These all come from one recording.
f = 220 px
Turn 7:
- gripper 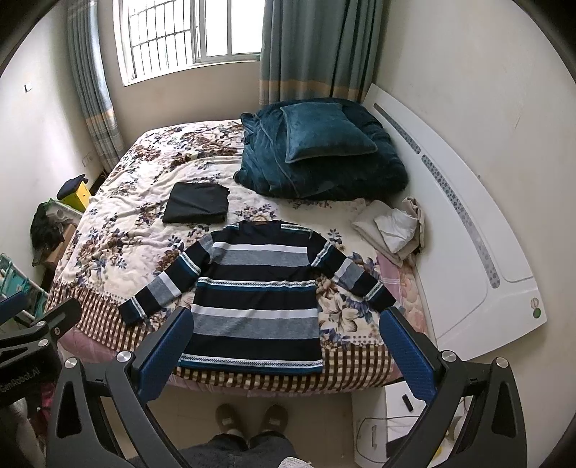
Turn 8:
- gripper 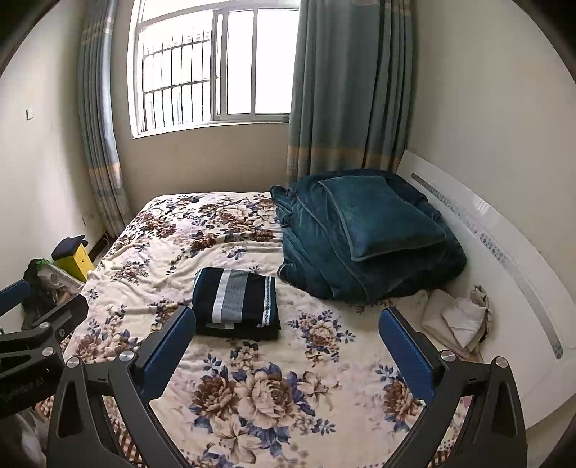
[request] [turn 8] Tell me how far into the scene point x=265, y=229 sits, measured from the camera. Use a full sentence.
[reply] Point x=265, y=229 has a depth from the camera of 120.7cm.
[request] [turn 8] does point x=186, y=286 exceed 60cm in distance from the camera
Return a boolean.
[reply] true
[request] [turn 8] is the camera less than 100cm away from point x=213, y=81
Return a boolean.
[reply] false
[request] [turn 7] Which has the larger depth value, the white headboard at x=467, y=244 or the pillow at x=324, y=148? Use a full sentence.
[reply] Comparing how far the white headboard at x=467, y=244 and the pillow at x=324, y=148 are from the camera, the farther is the pillow.
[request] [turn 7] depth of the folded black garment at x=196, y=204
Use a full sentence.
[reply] Relative to the camera, the folded black garment at x=196, y=204 sits at a depth of 98.5cm.
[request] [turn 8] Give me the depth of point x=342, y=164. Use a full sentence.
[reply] Point x=342, y=164 sits 162.1cm from the camera.
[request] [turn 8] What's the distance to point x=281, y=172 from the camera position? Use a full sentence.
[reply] The distance from the camera to point x=281, y=172 is 172.7cm.
